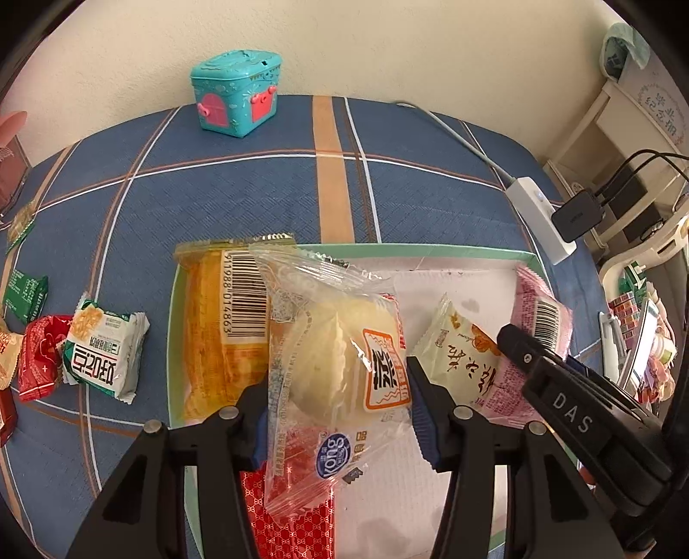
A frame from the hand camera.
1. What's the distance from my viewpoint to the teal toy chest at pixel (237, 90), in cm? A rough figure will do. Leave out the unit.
18
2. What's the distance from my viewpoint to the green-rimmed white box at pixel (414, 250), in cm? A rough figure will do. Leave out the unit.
18
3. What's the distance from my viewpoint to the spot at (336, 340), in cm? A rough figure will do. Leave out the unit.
9
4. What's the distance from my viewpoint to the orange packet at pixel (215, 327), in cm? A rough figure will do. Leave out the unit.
11
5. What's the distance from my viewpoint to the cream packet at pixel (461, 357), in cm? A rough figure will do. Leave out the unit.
16
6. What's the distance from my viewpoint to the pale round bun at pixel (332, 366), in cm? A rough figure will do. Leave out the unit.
9
